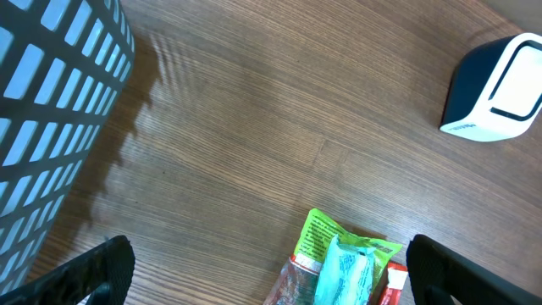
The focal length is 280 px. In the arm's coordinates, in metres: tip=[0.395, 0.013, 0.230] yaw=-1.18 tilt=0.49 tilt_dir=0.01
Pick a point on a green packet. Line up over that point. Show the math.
Green packet: at (320, 228)
Spot straight below the gripper: (232, 179)
Error right in the image ≈ 0.106 m
Error up in the image ≈ -0.058 m
Image right, in the arm's axes = (cos(yaw), sin(yaw)) = (cos(-1.18), sin(-1.18)) = (0.381, -0.925)
Image up, in the arm's axes = (-sin(yaw), cos(yaw)) = (0.925, 0.381)
Move = error right · image right + error up · image up = 0.106 · (0.381, -0.925) + (-0.058) · (0.925, 0.381) = (-0.013, -0.120) m
Target = tip + move = (0.395, 0.013) + (-0.013, -0.120) = (0.382, -0.107) m
Length of the move = √((-0.013)² + (-0.120)²) = 0.121 m
Already lined up (within 0.02 m)? 0.121 ≥ 0.02, so no
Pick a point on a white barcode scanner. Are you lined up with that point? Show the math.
White barcode scanner: at (494, 102)
Spot straight below the gripper: (232, 179)
Error right in the image ≈ 0.302 m
Error up in the image ≈ 0.097 m
Image right, in the arm's axes = (cos(yaw), sin(yaw)) = (cos(-1.18), sin(-1.18)) = (0.381, -0.925)
Image up, in the arm's axes = (-sin(yaw), cos(yaw)) = (0.925, 0.381)
Move = error right · image right + error up · image up = 0.302 · (0.381, -0.925) + 0.097 · (0.925, 0.381) = (0.205, -0.242) m
Target = tip + move = (0.395, 0.013) + (0.205, -0.242) = (0.600, -0.229) m
Length of the move = √(0.205² + (-0.242)²) = 0.317 m
Lined up (within 0.02 m)? 0.317 ≥ 0.02, so no
